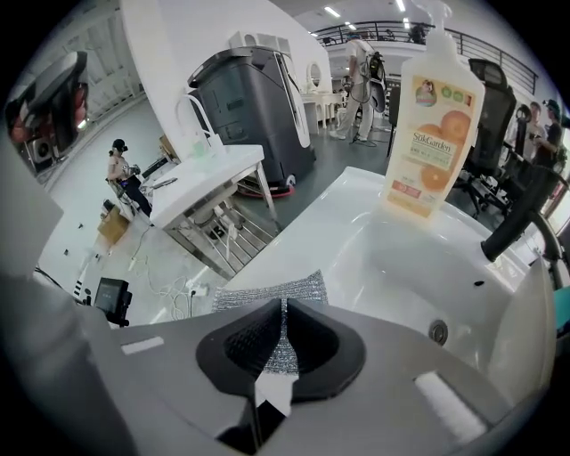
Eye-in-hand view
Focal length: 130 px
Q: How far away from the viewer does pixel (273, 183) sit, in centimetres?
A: It's about 100.2 cm away.
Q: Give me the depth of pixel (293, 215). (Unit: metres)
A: 0.921 m, roughly.
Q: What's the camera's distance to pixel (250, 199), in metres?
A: Maybe 1.163 m.
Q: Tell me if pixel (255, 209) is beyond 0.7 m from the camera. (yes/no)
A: yes
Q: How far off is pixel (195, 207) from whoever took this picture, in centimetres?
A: The depth is 42.1 cm.
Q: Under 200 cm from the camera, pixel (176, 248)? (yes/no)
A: yes
